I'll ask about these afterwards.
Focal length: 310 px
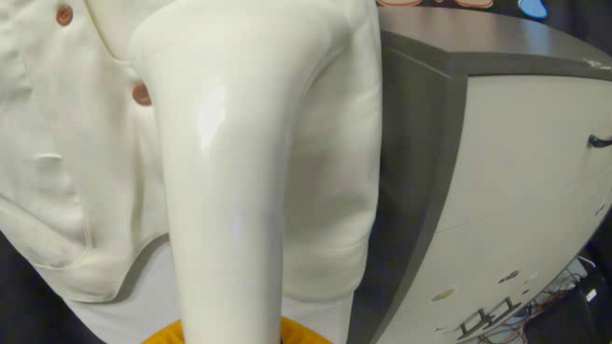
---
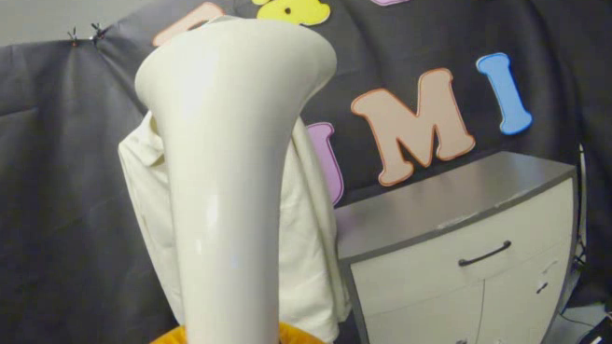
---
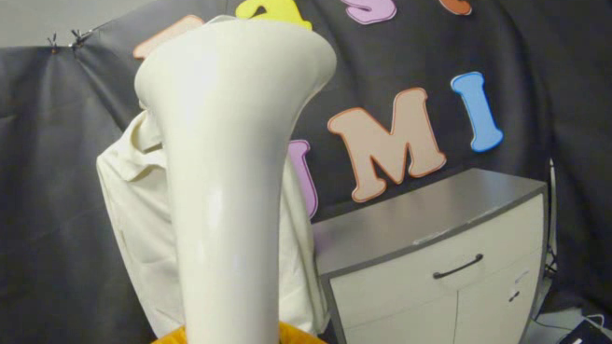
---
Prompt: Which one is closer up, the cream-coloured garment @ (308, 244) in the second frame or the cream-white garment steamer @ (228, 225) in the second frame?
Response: The cream-white garment steamer.

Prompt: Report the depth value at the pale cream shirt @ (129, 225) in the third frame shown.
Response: 0.557 metres.

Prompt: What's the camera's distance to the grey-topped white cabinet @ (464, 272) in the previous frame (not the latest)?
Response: 0.477 metres.

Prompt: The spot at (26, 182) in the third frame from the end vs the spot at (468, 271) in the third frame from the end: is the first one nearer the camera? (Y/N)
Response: Y.

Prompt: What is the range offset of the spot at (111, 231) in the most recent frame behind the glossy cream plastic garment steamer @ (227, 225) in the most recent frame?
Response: 0.633 metres.

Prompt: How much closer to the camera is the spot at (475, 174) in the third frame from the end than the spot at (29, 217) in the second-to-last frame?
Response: 0.306 metres.

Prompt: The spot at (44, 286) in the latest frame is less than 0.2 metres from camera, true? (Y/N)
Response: N.

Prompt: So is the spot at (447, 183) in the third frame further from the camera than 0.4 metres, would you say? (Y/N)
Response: Y.

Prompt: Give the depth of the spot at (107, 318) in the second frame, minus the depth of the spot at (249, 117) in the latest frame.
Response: 0.482 metres.

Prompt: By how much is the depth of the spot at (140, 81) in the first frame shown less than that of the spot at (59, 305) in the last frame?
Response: 0.338 metres.

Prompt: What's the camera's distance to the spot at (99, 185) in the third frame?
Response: 0.739 metres.

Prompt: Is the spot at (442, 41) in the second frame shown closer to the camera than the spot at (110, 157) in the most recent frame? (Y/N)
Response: N.

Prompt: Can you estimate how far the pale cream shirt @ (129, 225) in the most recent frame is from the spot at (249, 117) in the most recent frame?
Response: 0.600 metres.

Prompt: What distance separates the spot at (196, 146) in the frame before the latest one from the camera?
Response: 0.088 metres.

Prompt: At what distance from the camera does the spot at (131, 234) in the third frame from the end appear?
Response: 0.204 metres.

